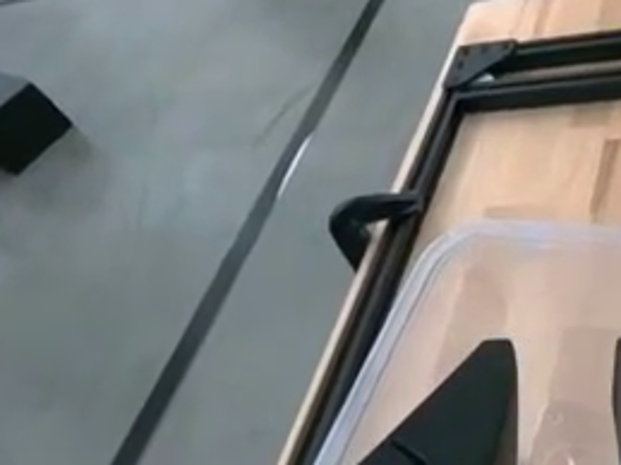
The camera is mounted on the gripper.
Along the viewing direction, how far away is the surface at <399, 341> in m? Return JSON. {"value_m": 0.37}
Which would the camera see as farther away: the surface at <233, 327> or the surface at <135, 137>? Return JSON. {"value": "surface at <135, 137>"}
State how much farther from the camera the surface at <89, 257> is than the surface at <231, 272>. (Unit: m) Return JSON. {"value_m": 0.38}
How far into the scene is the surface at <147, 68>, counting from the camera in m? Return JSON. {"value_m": 3.25}
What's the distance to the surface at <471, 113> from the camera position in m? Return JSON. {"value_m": 0.69}
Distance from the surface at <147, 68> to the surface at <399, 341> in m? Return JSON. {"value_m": 3.03}
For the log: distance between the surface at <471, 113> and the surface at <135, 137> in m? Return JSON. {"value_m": 2.35}
